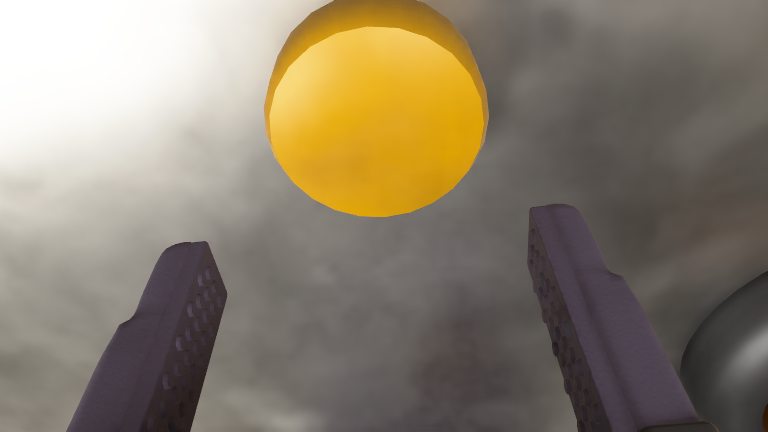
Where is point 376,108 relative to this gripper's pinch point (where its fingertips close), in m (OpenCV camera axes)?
(0.001, -0.035, 0.016)

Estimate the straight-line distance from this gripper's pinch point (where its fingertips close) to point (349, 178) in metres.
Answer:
0.034

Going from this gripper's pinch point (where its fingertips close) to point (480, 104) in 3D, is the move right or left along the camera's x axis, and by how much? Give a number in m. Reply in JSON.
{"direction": "right", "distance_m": 0.028}

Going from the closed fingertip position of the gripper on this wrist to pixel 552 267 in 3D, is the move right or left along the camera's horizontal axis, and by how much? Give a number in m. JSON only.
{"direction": "right", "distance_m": 0.034}

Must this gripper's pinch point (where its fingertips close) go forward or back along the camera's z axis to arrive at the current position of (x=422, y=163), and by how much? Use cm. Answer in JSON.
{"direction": "forward", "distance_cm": 2.6}

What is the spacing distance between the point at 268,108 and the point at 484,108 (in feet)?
0.183

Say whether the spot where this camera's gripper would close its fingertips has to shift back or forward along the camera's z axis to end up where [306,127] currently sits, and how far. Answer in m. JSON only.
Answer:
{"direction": "forward", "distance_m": 0.019}

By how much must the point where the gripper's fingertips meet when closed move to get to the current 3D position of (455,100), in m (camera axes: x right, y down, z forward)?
(0.021, -0.037, 0.016)

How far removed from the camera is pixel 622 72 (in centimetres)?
16.6

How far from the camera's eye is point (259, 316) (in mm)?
223

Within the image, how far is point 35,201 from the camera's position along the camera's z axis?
18.9 centimetres

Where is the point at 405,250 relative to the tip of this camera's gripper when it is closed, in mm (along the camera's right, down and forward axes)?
(10, 4, 74)

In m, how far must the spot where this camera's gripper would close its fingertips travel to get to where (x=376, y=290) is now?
0.088

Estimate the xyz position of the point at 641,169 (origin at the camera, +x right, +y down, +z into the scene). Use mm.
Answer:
(82, -15, 186)

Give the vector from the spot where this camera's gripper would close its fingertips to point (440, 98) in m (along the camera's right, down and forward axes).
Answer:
(0.017, -0.037, 0.015)

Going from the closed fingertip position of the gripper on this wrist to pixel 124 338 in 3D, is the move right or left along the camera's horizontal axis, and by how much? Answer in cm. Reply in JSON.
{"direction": "left", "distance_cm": 4.4}

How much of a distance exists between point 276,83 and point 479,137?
0.178 feet

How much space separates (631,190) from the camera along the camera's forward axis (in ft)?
0.626

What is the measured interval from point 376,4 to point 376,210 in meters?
0.056

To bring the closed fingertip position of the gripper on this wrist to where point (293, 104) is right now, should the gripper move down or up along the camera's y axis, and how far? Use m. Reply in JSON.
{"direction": "up", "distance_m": 0.036}
